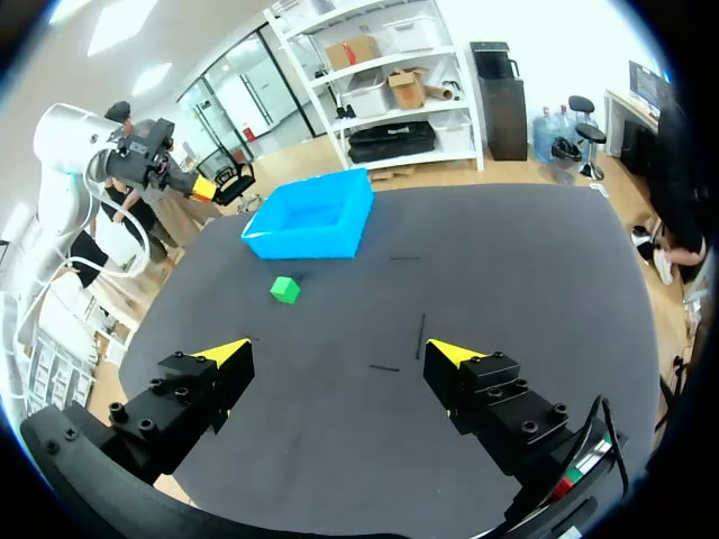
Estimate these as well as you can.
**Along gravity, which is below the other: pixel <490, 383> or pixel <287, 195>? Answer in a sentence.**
Pixel <287, 195> is lower.

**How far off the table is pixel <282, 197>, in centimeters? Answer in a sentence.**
It's 5.2 centimetres up.

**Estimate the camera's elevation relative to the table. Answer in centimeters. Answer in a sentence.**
It's 26.6 centimetres up.

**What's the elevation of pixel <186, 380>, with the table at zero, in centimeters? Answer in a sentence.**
Its height is 21.9 centimetres.

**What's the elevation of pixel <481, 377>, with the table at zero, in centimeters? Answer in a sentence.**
It's 18.2 centimetres up.

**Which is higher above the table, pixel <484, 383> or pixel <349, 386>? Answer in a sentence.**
Pixel <484, 383> is higher.

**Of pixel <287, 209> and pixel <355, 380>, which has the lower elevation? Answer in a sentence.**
It's pixel <355, 380>.

